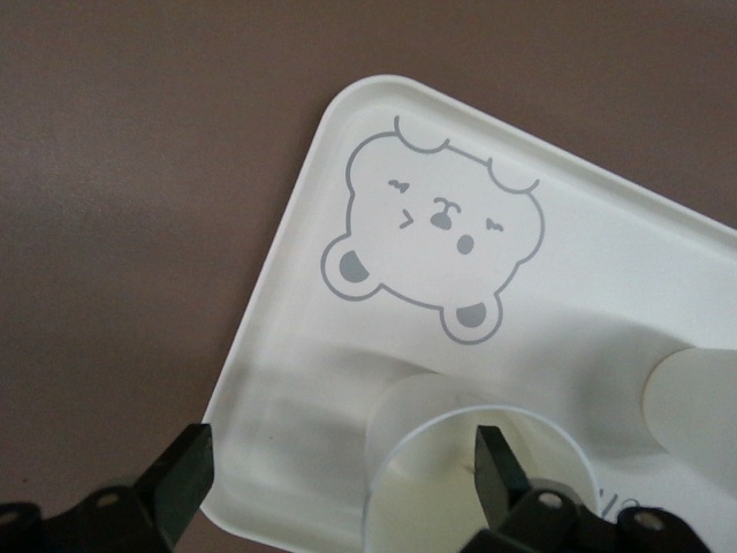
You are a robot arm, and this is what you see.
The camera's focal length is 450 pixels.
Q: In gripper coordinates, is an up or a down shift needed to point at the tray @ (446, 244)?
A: up
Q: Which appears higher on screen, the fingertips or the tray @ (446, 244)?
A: the tray @ (446, 244)
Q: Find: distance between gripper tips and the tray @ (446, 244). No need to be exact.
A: 11 centimeters
